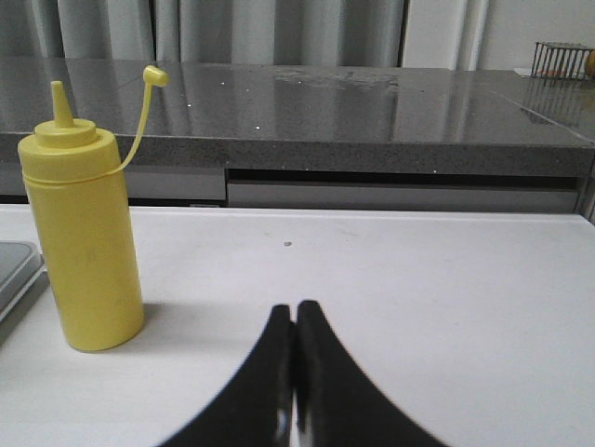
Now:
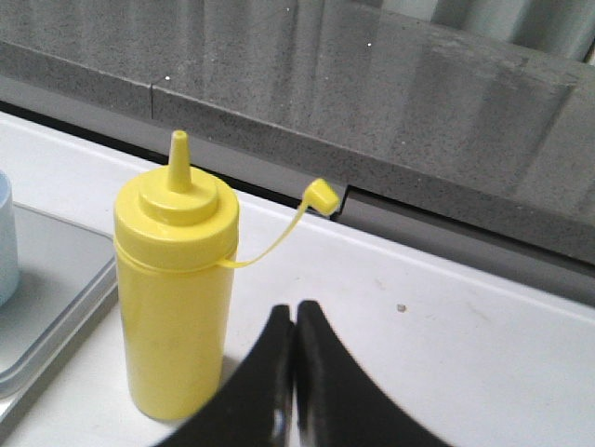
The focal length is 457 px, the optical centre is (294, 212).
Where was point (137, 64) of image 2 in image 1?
[18, 123]
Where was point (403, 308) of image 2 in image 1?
[289, 243]
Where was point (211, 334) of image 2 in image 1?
[119, 246]
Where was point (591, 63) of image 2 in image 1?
[403, 67]
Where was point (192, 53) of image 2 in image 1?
hidden
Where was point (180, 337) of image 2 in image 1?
[94, 247]
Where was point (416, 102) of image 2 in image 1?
[266, 107]
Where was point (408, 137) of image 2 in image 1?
[261, 125]
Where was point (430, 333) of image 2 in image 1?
[313, 252]
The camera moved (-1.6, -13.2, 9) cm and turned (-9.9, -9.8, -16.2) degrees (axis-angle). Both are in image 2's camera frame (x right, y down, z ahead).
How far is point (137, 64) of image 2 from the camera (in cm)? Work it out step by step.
Same point in image 1: (18, 123)
Lens distortion: small
With the camera's turn undone = (18, 123) rotated by (9.9, 9.8, 16.2) degrees = (146, -14)
Disparity in y = -14 − 64 = -78 px
Pixels from centre = -14 − 212 = -226 px
Depth = (focal length × move down − pixels from centre × move ahead) / disparity = (457 × (-13.2) − (-226) × 9) / (-78) = (-6032.4 − (-2034)) / (-78) = -3998.4 / (-78) = 51.3 cm
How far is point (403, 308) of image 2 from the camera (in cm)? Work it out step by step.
Same point in image 1: (289, 243)
Lens distortion: small
With the camera's turn undone = (289, 243) rotated by (9.9, 9.8, 16.2) degrees = (370, 173)
Disparity in y = 173 − 308 = -135 px
Pixels from centre = 173 − 212 = -39 px
Depth = (focal length × move down − pixels from centre × move ahead) / disparity = (457 × (-13.2) − (-39) × 9) / (-135) = (-6032.4 − (-351)) / (-135) = -5681.4 / (-135) = 42.1 cm
